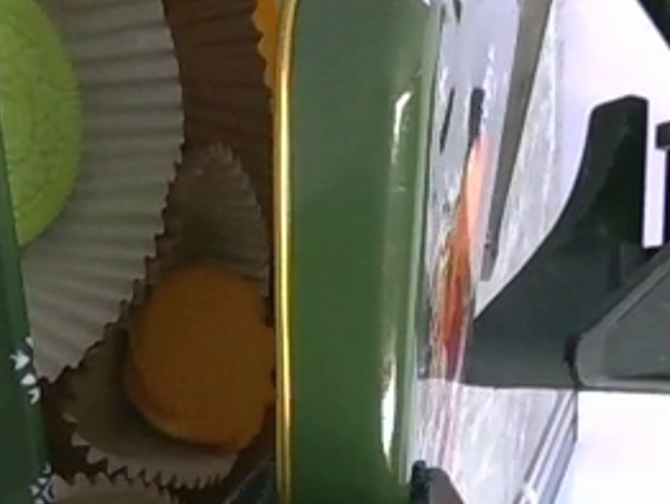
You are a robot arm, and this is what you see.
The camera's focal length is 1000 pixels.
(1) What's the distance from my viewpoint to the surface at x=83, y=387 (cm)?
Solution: Depth: 20.1 centimeters.
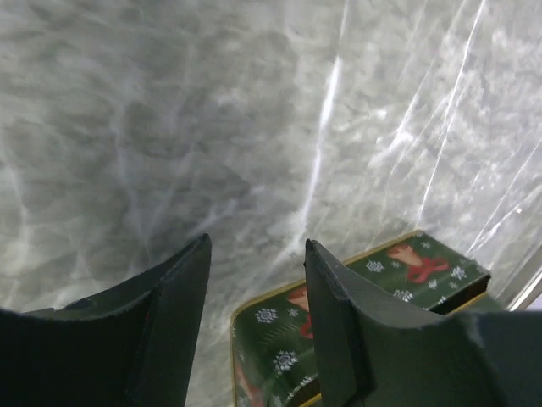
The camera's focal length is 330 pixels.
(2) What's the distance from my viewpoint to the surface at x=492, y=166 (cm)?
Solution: Depth: 27.2 centimeters.
